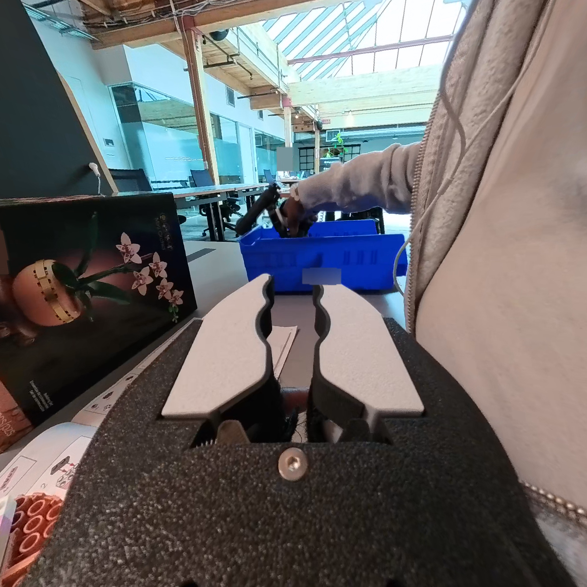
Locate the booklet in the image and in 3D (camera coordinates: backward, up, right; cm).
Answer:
(47, 451), at (-19.7, -12.6, -19.7)

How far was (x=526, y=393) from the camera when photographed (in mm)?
134

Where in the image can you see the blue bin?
(317, 263)

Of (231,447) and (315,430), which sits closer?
(231,447)

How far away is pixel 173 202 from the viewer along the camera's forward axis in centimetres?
35.2

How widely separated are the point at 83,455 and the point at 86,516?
0.043 feet

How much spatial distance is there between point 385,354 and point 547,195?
0.485 feet

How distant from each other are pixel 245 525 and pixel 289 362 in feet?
0.852

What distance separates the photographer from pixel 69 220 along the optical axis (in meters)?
0.235

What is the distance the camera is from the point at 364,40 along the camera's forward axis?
16.271ft

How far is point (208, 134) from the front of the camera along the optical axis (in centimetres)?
397.3

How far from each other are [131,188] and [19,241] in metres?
3.277

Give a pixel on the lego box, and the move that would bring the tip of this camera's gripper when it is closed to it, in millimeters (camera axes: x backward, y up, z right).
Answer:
(95, 286), offset (-119, -1, -212)

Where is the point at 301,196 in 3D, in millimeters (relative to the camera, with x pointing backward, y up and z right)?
(-478, 189, 16)

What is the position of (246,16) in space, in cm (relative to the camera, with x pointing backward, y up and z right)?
(-324.1, 364.3, -62.2)

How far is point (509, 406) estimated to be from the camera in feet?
0.467

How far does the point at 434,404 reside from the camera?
0.211 ft

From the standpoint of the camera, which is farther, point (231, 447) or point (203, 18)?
point (203, 18)

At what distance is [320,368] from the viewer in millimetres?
75

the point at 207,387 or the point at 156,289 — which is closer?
the point at 207,387
